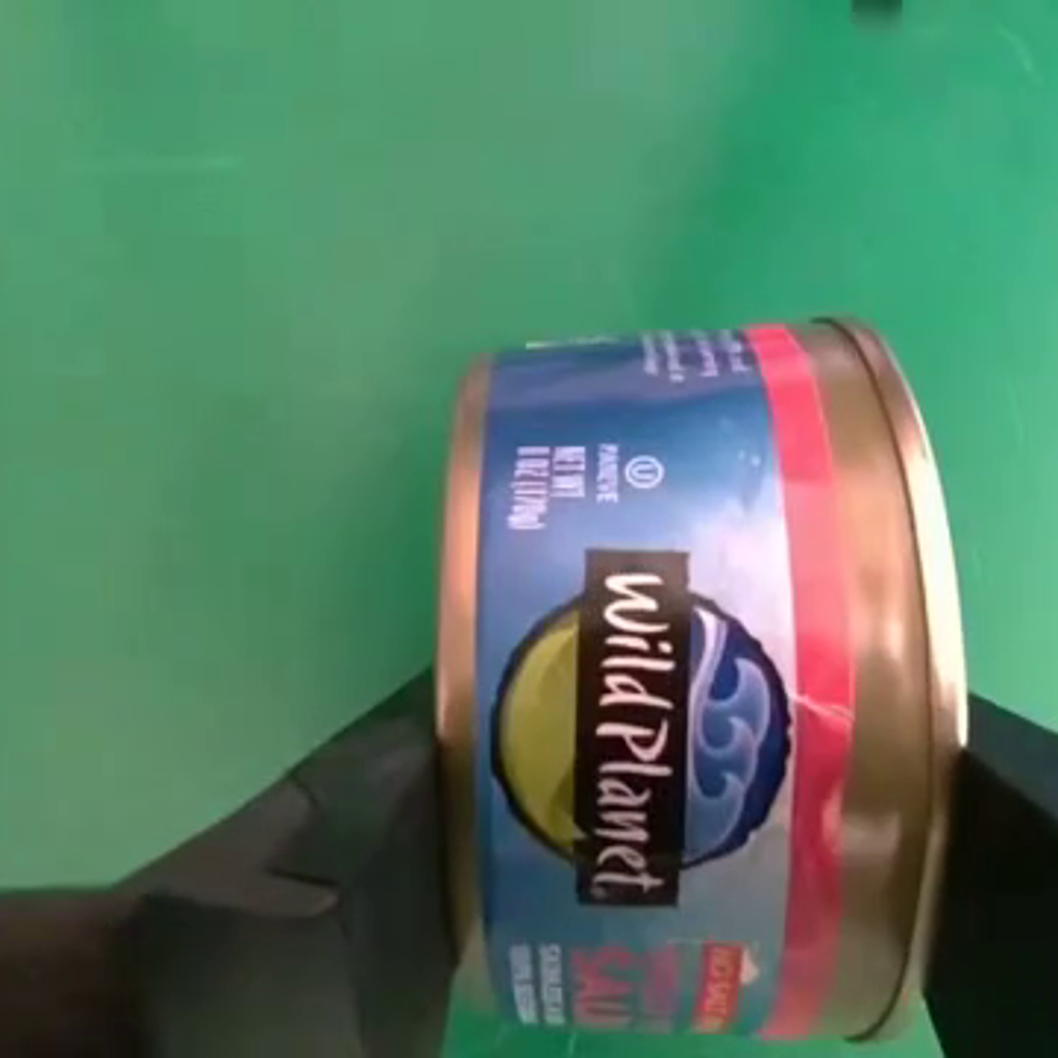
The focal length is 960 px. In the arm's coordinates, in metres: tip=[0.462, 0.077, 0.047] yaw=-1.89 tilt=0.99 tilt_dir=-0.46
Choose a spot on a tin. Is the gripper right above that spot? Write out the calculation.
Tin: pixel (706, 677)
Spot straight below the gripper: (680, 692)
Gap right in the picture ≈ -0.007 m (measured parallel to the ground, though from here the point appears right of the landing spot)
Gap up in the picture ≈ -0.012 m
Picture right, in the arm's axes = (cos(yaw), sin(yaw)) = (cos(-1.89), sin(-1.89)) = (-0.314, -0.949)
Picture up, in the arm's axes = (-sin(yaw), cos(yaw)) = (0.949, -0.314)
Move = gap right · picture right + gap up · picture up = -0.007 · (-0.314, -0.949) + (-0.012) · (0.949, -0.314) = (-0.009, 0.010) m
Target = tip + move = (0.462, 0.077) + (-0.009, 0.010) = (0.453, 0.087) m
Length of the move = √((-0.009)² + 0.010²) = 0.013 m
Lined up (within 0.02 m)? 0.013 < 0.02, so yes
